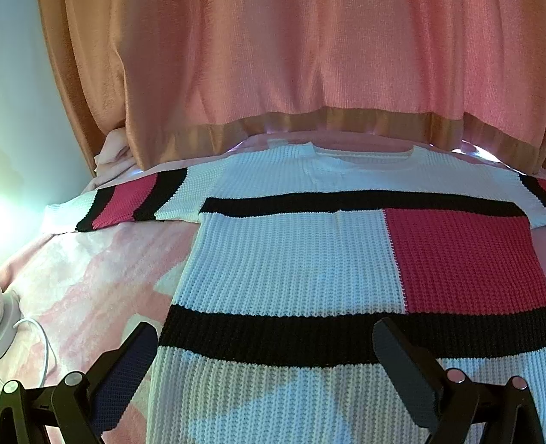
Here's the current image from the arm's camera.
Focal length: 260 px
> which is deeper point [320, 342] or the knit sweater at [289, 266]
If something is missing from the image, reply "None".
The knit sweater at [289, 266]
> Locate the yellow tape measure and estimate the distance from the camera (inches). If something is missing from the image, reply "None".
None
